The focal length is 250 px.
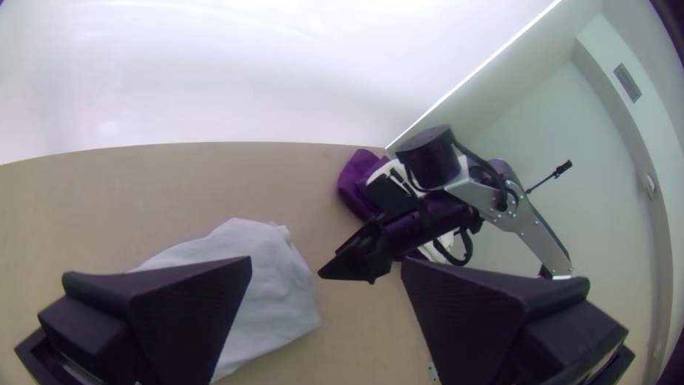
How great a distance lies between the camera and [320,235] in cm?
51.6

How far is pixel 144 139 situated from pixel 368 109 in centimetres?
70.7

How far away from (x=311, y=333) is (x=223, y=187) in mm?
306

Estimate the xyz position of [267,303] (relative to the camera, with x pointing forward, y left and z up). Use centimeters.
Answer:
(35.4, 11.4, -17.1)

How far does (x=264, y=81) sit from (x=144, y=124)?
303 mm

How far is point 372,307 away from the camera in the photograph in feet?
1.627

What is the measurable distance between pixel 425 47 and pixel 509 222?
63.8cm

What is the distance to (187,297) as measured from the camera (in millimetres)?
57

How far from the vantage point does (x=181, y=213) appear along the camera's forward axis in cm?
35.1

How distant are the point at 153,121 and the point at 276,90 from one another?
31.2 cm

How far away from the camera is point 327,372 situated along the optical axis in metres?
0.359

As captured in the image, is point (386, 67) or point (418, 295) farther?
point (386, 67)

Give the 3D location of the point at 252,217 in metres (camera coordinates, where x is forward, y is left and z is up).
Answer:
(0.438, 0.162, -0.044)

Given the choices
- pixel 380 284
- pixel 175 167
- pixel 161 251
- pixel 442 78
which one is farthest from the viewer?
pixel 442 78

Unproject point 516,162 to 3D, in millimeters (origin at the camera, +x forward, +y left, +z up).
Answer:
(1560, -1311, 235)

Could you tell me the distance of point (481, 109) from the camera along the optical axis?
1.370m

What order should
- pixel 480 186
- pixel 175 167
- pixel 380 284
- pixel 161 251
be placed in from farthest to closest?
pixel 380 284
pixel 175 167
pixel 161 251
pixel 480 186

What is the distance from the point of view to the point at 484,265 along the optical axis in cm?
168.4

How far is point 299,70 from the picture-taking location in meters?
0.560

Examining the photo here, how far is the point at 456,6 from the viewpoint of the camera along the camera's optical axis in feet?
1.743

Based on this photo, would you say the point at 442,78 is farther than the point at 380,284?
Yes

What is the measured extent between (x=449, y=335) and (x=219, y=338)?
0.260 ft

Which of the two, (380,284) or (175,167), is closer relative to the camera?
(175,167)
